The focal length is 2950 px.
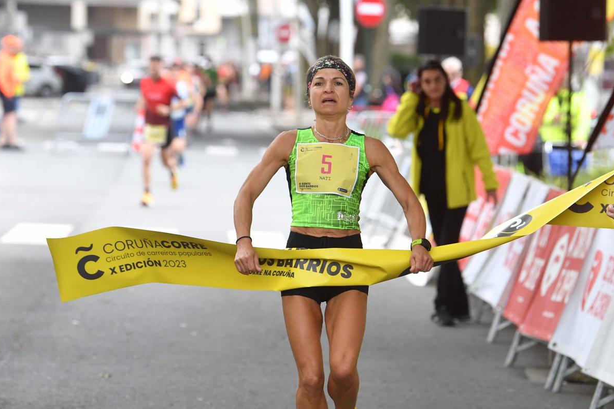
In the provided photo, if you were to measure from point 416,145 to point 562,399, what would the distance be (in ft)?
16.0

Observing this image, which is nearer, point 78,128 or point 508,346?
point 508,346

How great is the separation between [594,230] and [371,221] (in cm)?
1459

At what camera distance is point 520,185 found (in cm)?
2291

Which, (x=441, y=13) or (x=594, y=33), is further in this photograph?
(x=441, y=13)

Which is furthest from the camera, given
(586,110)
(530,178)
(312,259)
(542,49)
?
(586,110)

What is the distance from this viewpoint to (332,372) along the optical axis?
12.0 m

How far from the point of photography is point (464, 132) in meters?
21.8

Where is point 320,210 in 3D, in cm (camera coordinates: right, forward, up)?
(6, 1225, -3)

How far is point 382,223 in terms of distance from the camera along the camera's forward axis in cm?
3167

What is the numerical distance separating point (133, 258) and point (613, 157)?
28741 millimetres

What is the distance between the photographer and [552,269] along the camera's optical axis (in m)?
19.2

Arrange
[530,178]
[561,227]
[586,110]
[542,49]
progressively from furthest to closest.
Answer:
[586,110] > [542,49] > [530,178] > [561,227]

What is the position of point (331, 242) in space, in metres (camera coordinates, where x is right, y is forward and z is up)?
(0.10, 12.22, -0.16)

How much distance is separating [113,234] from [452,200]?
9417mm

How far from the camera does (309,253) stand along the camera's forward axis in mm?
12056

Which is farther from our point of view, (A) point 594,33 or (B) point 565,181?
(B) point 565,181

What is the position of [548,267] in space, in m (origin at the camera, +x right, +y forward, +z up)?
(1.59, 19.40, -0.42)

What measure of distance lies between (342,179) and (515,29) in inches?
694

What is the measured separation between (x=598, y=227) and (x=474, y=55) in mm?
33375

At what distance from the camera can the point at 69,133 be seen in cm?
6625

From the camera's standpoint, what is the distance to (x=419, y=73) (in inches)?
859

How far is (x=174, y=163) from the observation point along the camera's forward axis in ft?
142
